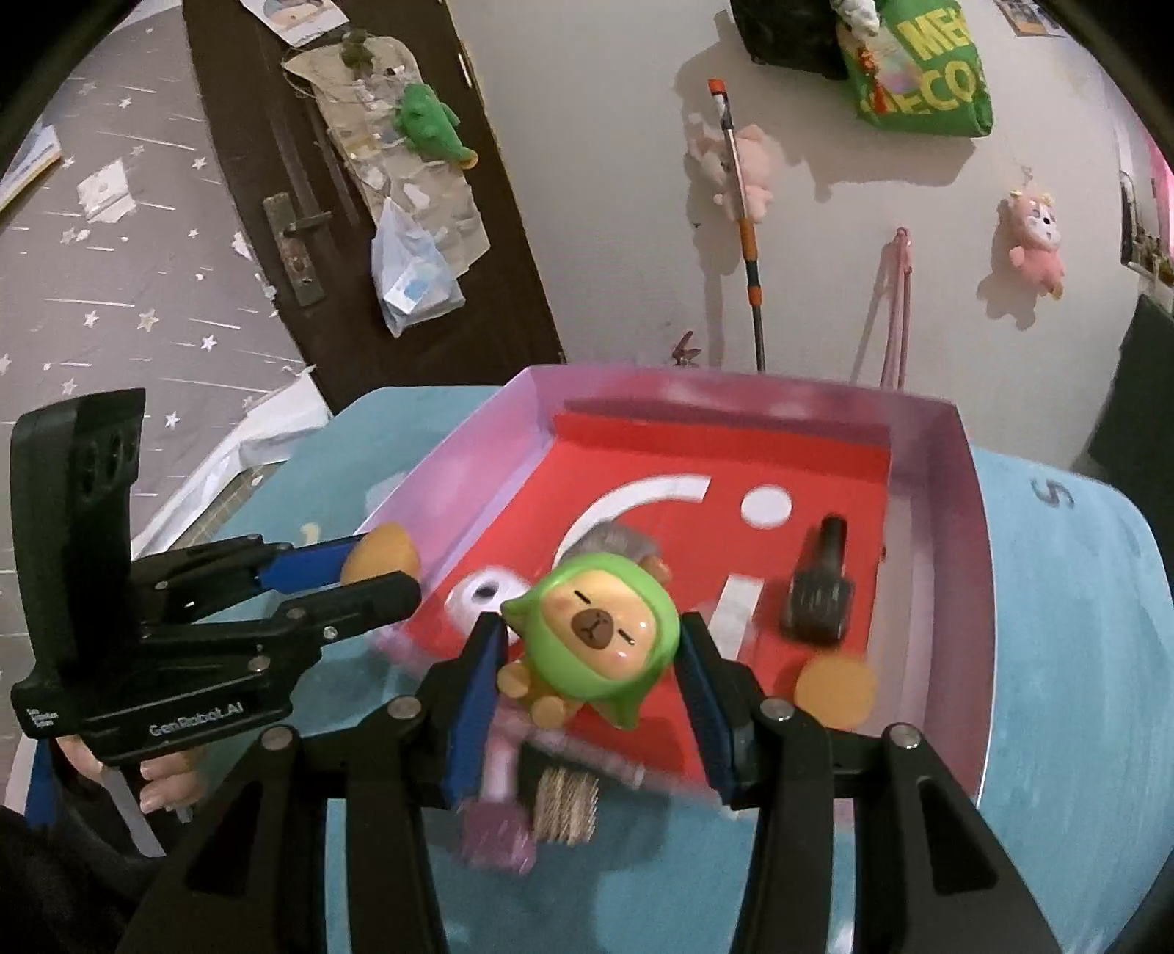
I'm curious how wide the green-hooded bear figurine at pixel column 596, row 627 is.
1.5 inches
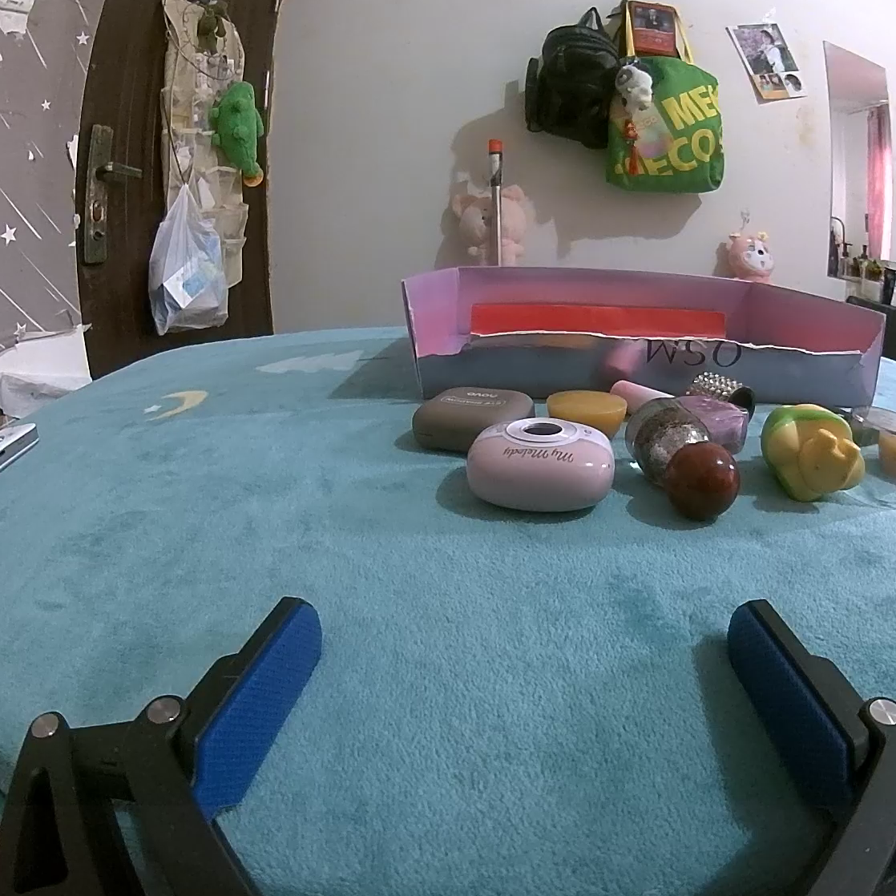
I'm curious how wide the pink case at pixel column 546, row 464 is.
1.9 inches
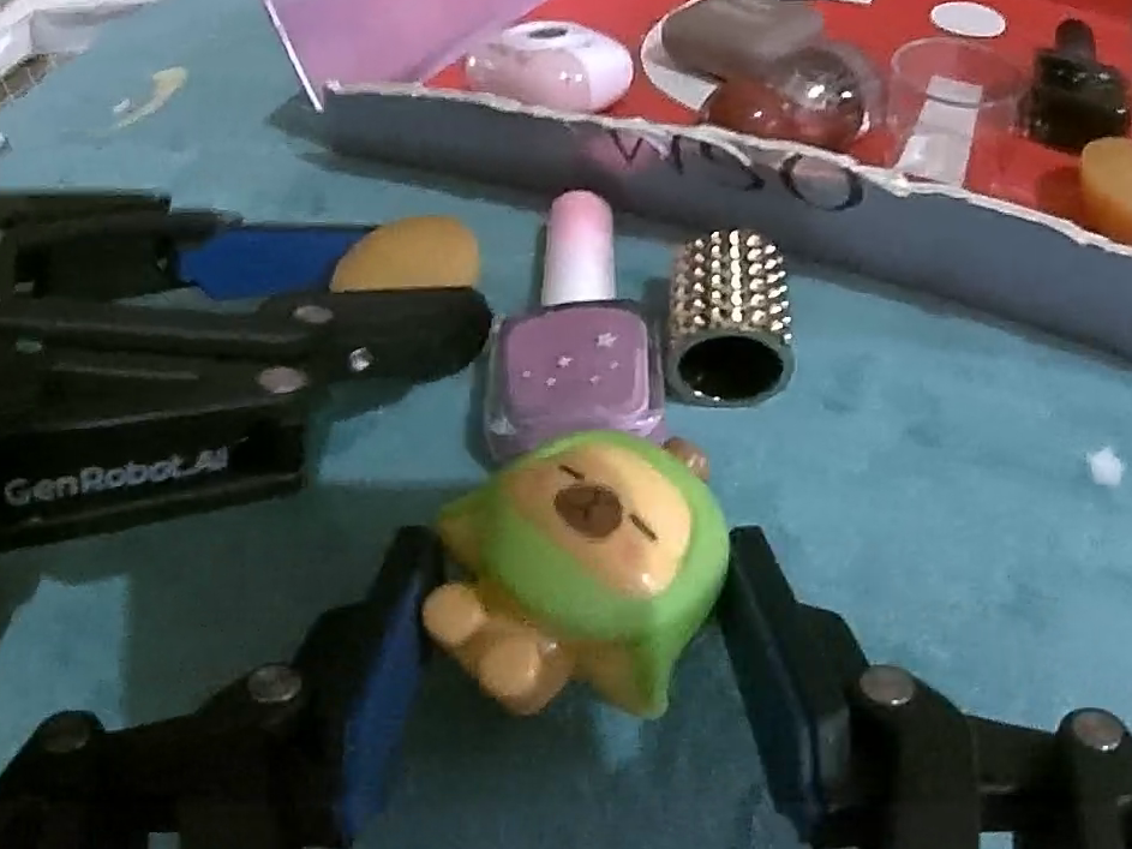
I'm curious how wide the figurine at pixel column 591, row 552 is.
1.6 inches
